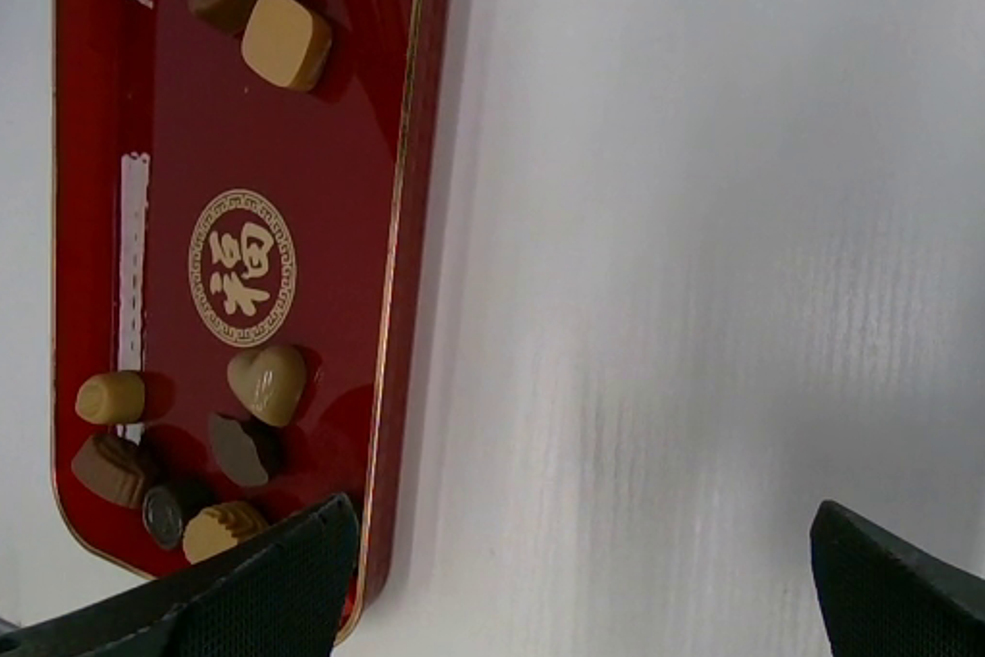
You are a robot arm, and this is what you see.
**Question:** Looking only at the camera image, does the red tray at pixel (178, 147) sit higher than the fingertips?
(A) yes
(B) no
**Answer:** A

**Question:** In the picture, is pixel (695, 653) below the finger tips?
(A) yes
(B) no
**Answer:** A

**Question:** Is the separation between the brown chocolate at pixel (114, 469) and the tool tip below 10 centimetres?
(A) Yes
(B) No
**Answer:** B

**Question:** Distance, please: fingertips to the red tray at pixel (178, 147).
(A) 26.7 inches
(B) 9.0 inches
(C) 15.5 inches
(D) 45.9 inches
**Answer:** B

